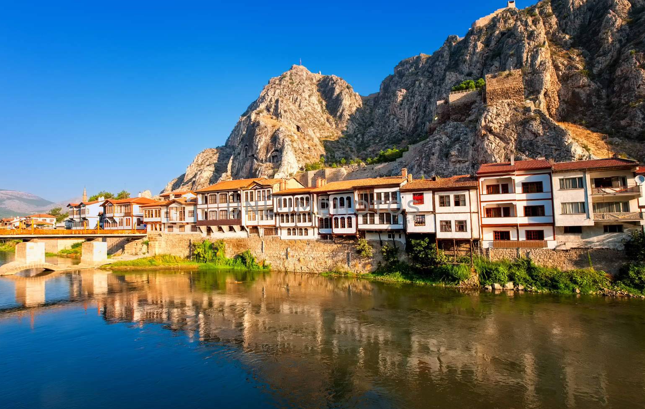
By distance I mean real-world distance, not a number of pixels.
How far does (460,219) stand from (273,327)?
20897mm

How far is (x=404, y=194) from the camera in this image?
35097mm

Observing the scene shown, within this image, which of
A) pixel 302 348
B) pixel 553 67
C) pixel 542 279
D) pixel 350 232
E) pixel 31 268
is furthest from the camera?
pixel 553 67

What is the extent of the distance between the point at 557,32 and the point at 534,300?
75333mm

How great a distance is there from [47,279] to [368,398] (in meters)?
46.3

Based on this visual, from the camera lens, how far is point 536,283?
1132 inches

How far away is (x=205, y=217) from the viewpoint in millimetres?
50399

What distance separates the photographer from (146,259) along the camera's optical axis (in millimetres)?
50285

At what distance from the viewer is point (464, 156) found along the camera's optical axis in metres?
56.3

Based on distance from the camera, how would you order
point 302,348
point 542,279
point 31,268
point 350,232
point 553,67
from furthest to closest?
1. point 553,67
2. point 31,268
3. point 350,232
4. point 542,279
5. point 302,348

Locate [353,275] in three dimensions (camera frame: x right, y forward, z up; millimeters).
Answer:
(3616, 37614, -8315)

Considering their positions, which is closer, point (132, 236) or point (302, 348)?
point (302, 348)

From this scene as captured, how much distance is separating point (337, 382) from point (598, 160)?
31.5m

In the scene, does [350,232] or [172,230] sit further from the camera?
[172,230]

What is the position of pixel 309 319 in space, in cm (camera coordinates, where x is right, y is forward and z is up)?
(-96, 2366, -850)

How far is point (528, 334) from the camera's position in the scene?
19.4 metres

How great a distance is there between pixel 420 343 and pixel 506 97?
55804mm

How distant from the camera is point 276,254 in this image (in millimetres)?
43647

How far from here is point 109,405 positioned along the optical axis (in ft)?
44.4

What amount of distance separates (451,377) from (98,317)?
26258 mm

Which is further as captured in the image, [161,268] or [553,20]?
[553,20]

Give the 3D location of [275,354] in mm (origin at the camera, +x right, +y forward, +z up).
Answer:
(-2625, 17935, -8370)

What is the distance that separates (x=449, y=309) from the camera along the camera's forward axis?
973 inches
